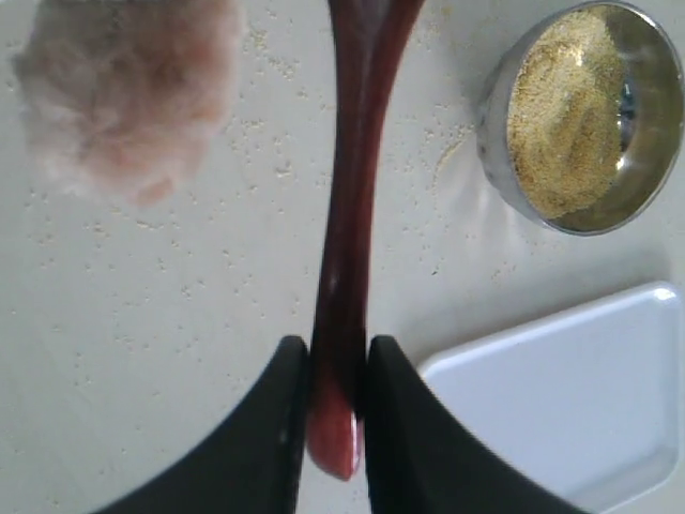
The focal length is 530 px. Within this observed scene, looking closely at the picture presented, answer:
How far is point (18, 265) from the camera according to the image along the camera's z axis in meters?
0.288

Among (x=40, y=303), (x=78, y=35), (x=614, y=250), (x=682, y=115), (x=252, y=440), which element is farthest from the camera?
(x=614, y=250)

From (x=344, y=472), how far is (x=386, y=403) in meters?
0.025

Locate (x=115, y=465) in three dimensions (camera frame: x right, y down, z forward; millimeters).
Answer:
(-136, 139, 322)

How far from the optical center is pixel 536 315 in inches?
16.20

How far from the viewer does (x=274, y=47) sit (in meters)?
0.314

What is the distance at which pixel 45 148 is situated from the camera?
0.117 meters

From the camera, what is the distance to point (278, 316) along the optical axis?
34.2 centimetres

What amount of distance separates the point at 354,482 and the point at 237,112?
269 millimetres

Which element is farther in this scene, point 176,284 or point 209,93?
point 176,284

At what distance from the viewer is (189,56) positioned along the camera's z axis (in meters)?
0.122

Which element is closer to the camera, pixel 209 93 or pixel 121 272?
pixel 209 93

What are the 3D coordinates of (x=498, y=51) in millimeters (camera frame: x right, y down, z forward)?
(108, -125, 363)

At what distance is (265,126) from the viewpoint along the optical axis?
319 mm

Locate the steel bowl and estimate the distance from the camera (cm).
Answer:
(642, 64), 33.6 cm

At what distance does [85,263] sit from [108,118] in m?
0.209

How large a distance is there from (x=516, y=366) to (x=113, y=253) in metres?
0.302

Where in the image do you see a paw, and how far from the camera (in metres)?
[128, 97], 0.116 metres

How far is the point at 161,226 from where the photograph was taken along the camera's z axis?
0.309 m
